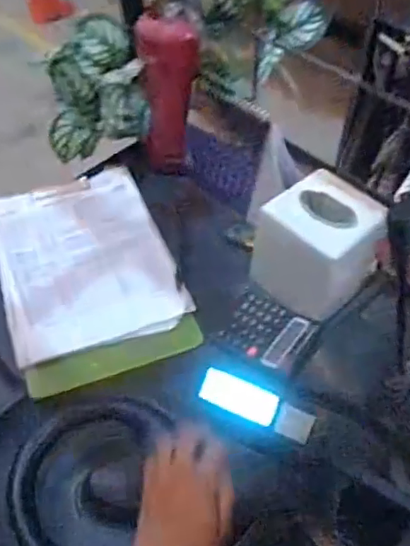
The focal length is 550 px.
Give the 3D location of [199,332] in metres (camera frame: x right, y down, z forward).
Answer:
(-0.007, 0.080, 0.728)

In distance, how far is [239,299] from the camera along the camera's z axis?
0.752 m

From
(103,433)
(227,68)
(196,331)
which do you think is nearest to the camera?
(103,433)

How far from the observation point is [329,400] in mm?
656

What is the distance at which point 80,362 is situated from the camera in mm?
700

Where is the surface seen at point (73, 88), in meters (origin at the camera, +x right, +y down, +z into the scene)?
(-0.197, -0.276, 0.849)

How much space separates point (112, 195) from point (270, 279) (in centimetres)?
28.8

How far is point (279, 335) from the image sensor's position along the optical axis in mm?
713

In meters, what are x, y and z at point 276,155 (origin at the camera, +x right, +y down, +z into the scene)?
(0.100, -0.163, 0.770)

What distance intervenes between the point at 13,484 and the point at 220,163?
535 mm

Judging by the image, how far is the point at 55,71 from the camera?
2.827 feet

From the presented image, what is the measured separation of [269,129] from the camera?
760 millimetres

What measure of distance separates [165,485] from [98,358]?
0.213 m

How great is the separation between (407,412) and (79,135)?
0.634 m

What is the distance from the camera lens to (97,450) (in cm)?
64.8

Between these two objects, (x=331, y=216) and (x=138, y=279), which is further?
(x=138, y=279)

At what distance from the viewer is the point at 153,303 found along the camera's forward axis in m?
0.756

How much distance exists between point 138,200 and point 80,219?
0.093 m

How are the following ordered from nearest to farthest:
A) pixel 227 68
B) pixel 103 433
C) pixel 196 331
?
1. pixel 103 433
2. pixel 196 331
3. pixel 227 68

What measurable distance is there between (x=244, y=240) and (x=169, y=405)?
0.278 meters

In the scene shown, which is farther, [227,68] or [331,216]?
[227,68]

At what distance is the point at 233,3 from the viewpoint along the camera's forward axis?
756 millimetres

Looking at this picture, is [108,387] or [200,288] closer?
[108,387]
